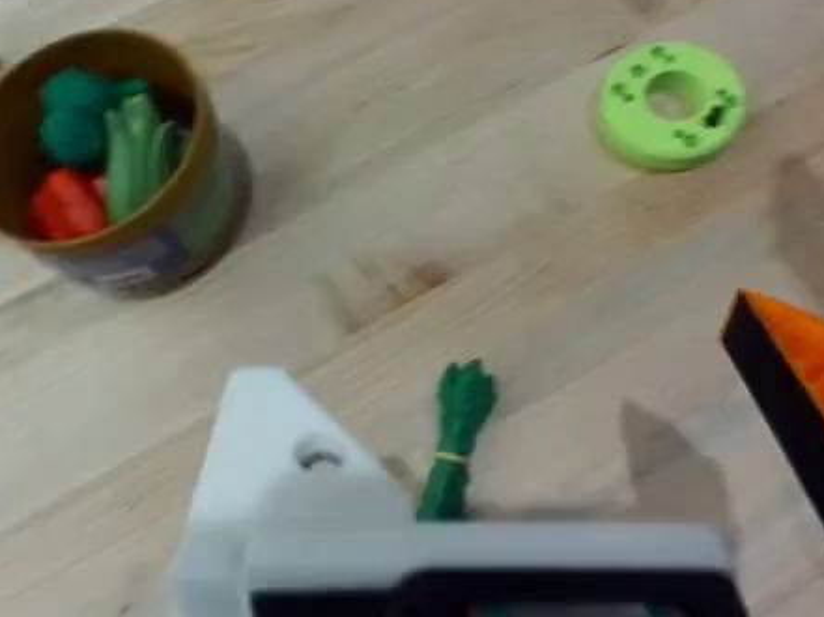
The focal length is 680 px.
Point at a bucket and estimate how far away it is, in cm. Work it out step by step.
Position in the image: (161, 245)
Edge pixels: (49, 262), (180, 56)
Span in the image = √((180 − 49)² + (262 − 56)²) = 244 px
True span ≈ 13.6 cm
Distance = focal length × true span ÷ span in the image = 680 × 13.6 ÷ 244 = 37.9 cm
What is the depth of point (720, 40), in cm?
46.4
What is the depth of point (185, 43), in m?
0.513
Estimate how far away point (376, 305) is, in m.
0.423
